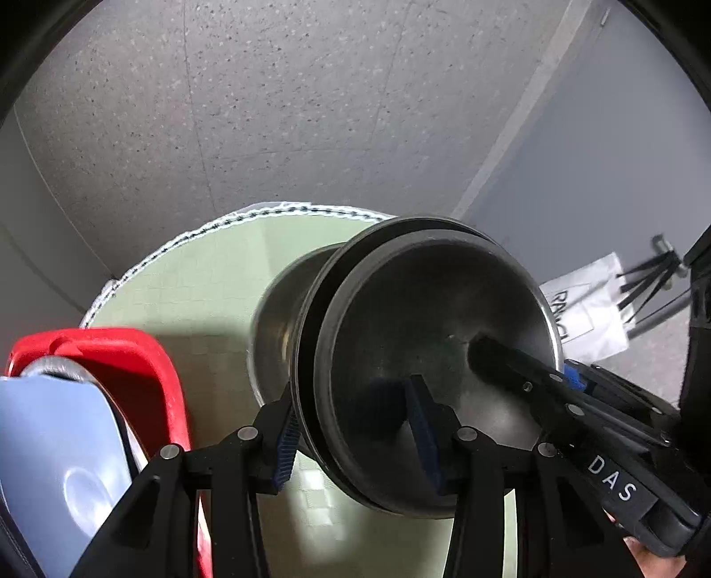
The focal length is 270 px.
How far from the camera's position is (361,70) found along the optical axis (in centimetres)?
47.4

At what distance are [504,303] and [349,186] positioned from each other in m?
0.784

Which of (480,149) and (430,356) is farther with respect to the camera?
(480,149)

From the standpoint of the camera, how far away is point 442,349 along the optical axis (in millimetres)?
134

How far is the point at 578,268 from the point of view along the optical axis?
1.756 ft

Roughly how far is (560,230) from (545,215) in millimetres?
64

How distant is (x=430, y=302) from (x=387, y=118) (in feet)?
2.237

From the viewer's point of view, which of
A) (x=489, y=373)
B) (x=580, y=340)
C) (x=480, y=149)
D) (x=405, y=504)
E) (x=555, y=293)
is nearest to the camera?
(x=405, y=504)

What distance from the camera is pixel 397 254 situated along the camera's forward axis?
0.111m

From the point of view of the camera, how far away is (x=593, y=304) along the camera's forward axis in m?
0.437

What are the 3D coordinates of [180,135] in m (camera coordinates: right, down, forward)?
(-0.413, -0.373, 0.467)

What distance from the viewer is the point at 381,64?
1.535 feet

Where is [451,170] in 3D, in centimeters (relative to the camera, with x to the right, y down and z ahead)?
(33.0, -43.4, 85.8)

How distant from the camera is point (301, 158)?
676 mm

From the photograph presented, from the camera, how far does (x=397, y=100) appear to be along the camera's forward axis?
575 millimetres

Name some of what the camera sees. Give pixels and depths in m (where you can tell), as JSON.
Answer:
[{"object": "red dish rack", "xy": [133, 364]}, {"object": "pale green tablecloth", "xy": [187, 285]}, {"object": "steel bowl", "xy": [427, 338], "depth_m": 0.132}, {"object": "light blue plate", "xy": [57, 448]}]

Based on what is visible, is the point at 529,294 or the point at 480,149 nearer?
the point at 529,294
